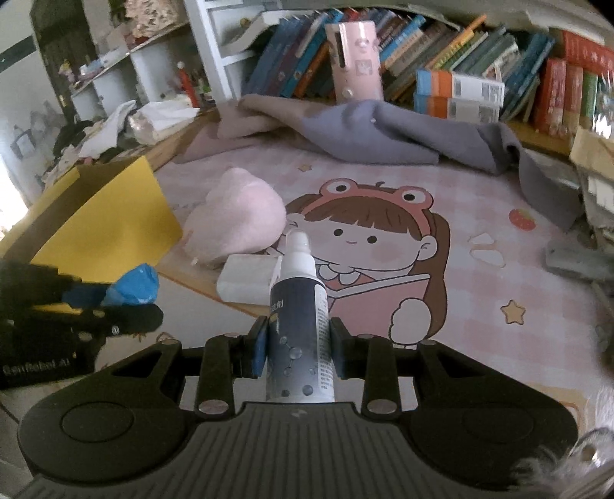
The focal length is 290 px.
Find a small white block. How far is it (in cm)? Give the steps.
Pixel: (246, 279)
Edges: (246, 303), (250, 254)
Size in the image = sqrt((250 - 246)**2 + (303 - 254)**2) = 49 px
Real size ~ 4.5 cm
Depth = focal length * real size / size in the image = 290 * 4.5 / 49 = 26.6 cm
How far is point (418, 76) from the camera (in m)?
0.356
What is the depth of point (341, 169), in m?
0.393
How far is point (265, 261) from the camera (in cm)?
25.6
